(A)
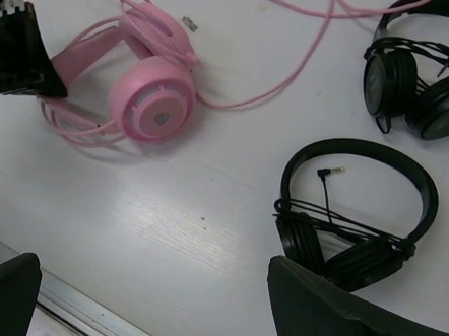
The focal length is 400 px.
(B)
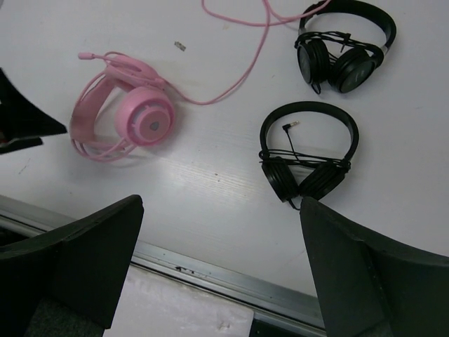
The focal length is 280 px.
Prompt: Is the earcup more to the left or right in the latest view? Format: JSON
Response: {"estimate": "left"}

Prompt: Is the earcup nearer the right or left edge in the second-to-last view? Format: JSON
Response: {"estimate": "left"}

